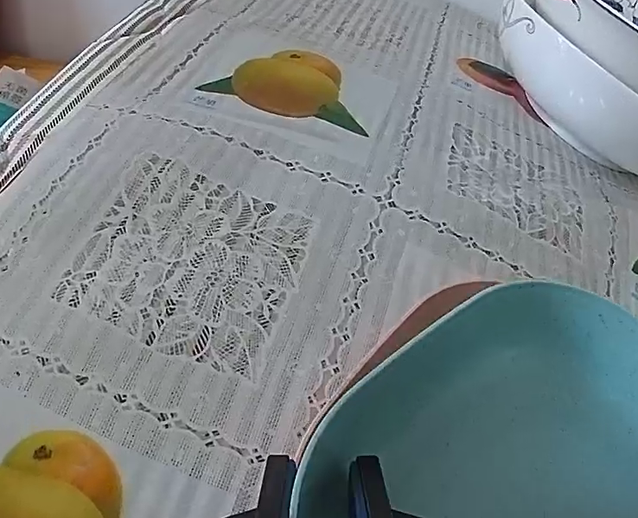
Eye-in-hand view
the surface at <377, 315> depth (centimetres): 19.4
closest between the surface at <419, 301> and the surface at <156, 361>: surface at <156, 361>
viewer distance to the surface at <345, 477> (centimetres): 11.4
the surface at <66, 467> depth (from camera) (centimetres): 13.4
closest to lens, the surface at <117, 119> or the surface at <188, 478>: surface at <188, 478>
